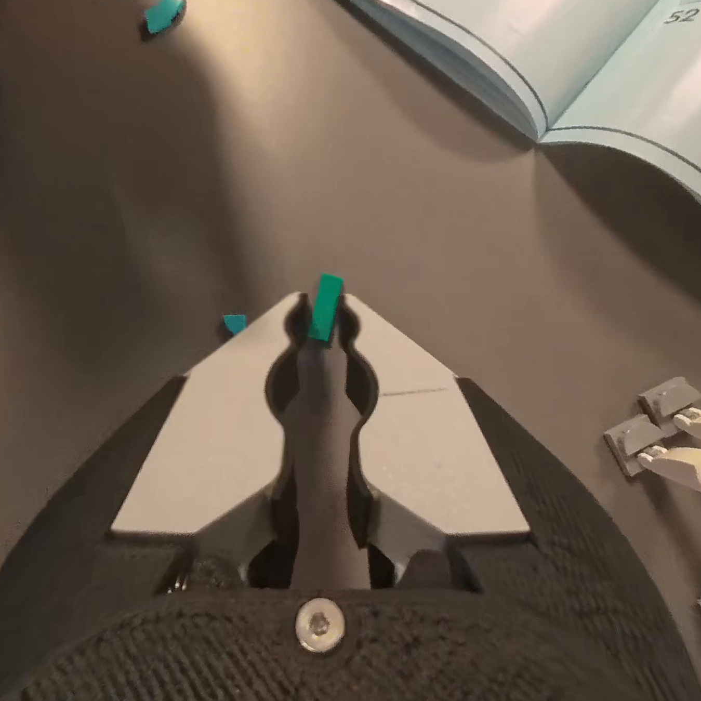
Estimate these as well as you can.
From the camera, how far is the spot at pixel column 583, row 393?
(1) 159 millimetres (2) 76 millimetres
(1)

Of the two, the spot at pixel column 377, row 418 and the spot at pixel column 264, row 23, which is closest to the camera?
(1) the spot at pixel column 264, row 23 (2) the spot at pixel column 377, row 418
(2)

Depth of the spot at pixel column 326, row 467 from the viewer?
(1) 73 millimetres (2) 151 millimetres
(2)

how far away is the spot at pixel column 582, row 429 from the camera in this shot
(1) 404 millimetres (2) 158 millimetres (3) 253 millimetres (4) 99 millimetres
(2)

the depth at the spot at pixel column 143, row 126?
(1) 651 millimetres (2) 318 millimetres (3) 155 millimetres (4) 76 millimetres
(3)

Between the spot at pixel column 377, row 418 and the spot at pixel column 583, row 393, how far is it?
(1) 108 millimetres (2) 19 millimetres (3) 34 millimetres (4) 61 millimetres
(1)

